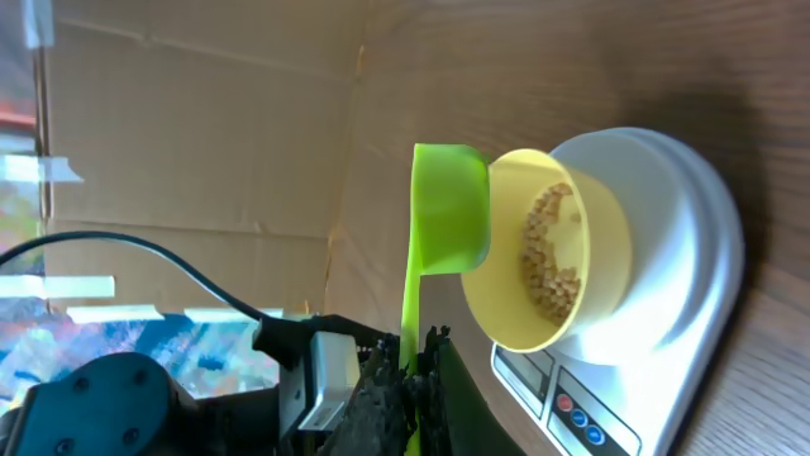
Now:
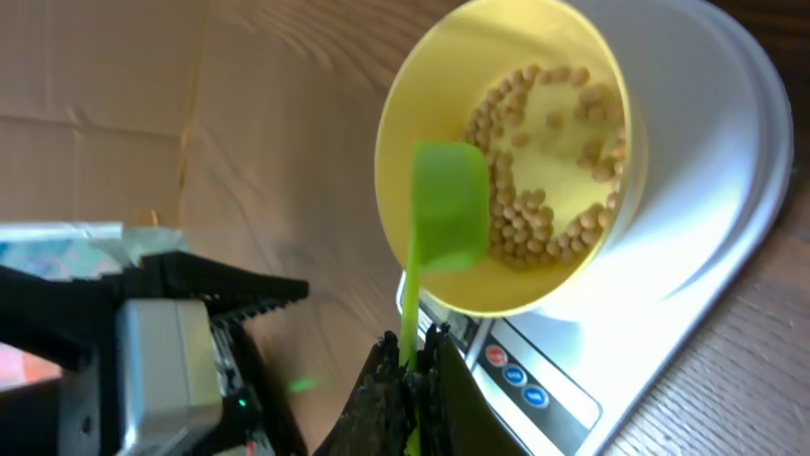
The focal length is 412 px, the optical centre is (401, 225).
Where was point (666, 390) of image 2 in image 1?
[700, 427]
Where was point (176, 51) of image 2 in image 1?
[328, 174]
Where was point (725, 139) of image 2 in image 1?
[678, 227]
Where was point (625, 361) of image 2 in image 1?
[652, 397]
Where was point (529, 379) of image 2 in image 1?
[589, 420]
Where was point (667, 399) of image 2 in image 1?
[702, 436]
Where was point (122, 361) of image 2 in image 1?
[314, 361]
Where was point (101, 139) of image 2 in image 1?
[274, 244]
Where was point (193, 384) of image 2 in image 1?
[348, 376]
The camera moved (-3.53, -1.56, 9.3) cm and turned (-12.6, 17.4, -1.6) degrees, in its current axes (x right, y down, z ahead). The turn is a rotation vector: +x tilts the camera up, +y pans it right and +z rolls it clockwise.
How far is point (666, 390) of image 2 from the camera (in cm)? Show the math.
Match in image 1: (700, 427)
Lens distortion: small
Corrected for the turn = (700, 427) rotated by (12.6, -17.4, 1.6) degrees = (523, 309)
Disparity in x = 523 - 666 = -143 px
Pixels from centre = 523 - 401 = 122 px
Depth = (focal length · move right - pixels from centre · move ahead) / disparity = (412 · (-3.53) - 122 · 9.3) / (-143) = (-1454.36 - 1134.6) / (-143) = -2588.96 / (-143) = 18.1 cm
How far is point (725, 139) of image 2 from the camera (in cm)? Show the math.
Match in image 1: (678, 227)
Lens distortion: small
Corrected for the turn = (678, 227) rotated by (12.6, -17.4, 1.6) degrees = (527, 146)
Disparity in x = 527 - 725 = -198 px
Pixels from centre = 527 - 401 = 126 px
Depth = (focal length · move right - pixels from centre · move ahead) / disparity = (412 · (-3.53) - 126 · 9.3) / (-198) = (-1454.36 - 1171.8) / (-198) = -2626.16 / (-198) = 13.3 cm
